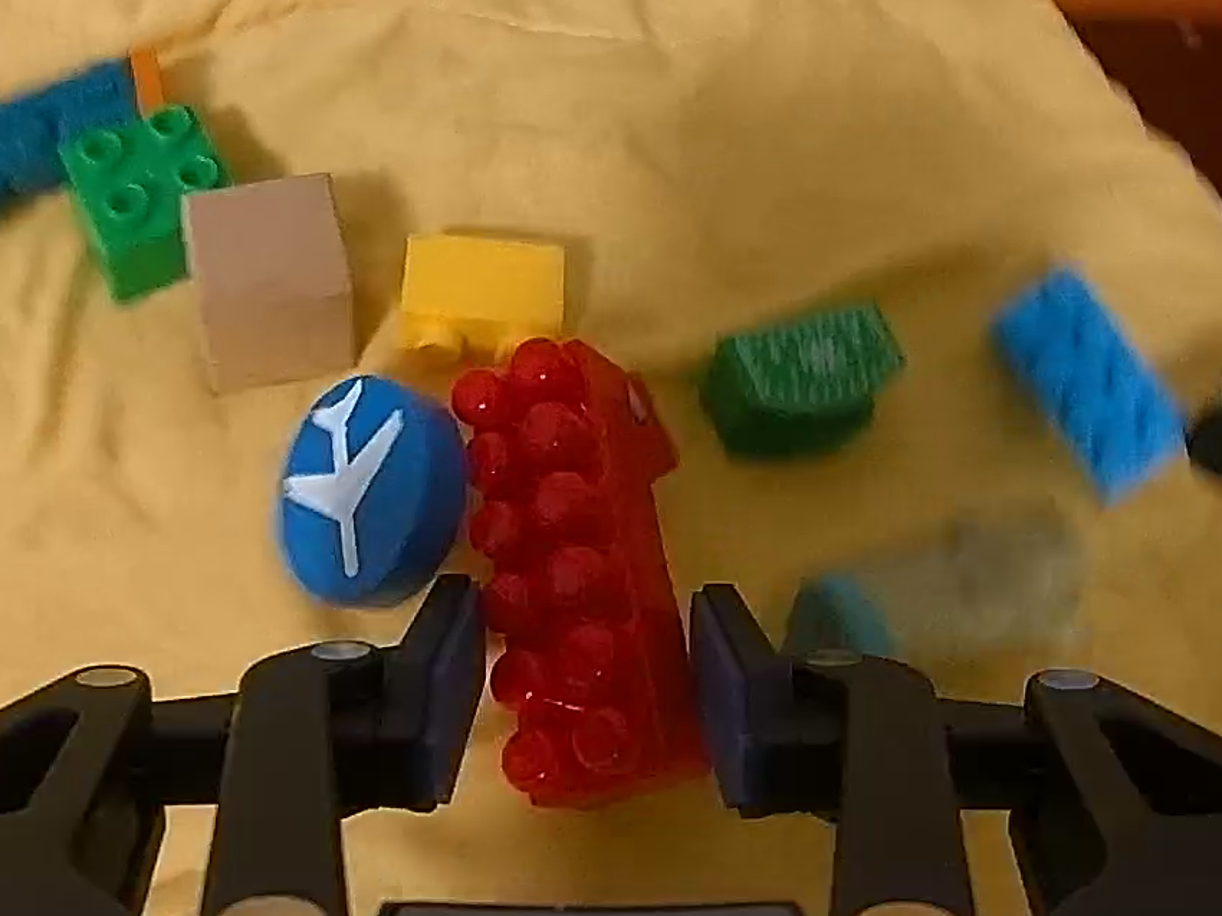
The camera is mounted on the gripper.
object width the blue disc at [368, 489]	29 millimeters.
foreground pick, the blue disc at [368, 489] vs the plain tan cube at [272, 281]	The blue disc.
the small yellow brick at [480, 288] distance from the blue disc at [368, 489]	60 millimeters.
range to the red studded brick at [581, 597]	144 millimeters.
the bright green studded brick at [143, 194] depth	199 millimeters.
